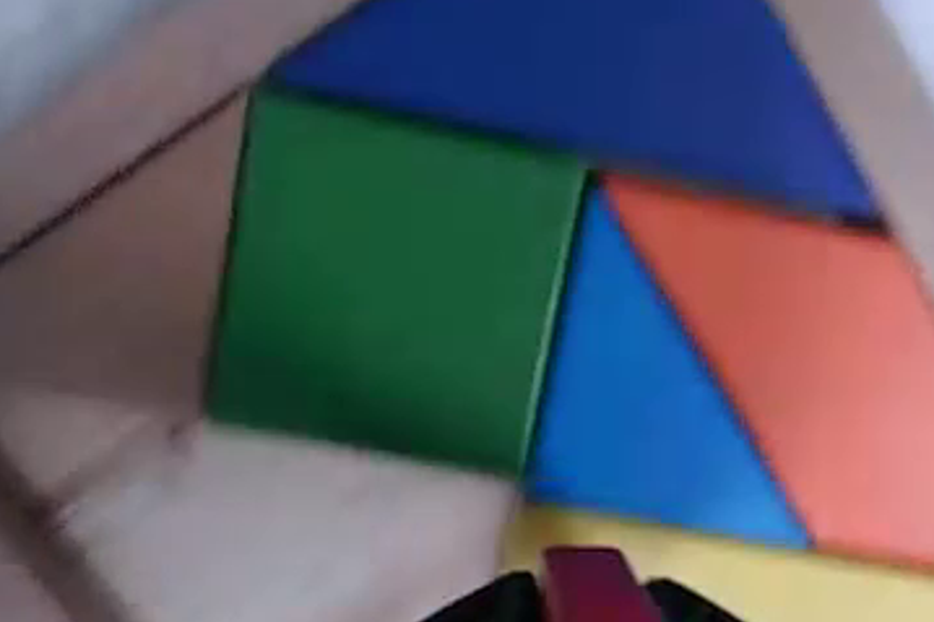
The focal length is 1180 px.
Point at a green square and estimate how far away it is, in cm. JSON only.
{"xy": [396, 284], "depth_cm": 14.0}
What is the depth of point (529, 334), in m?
0.143
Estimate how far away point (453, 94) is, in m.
0.137
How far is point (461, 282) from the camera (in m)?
0.140
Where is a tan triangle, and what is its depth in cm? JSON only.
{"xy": [84, 297], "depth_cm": 13.7}
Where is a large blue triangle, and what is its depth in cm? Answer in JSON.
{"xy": [591, 37], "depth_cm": 13.8}
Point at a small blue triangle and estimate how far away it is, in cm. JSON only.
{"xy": [630, 415], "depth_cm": 14.8}
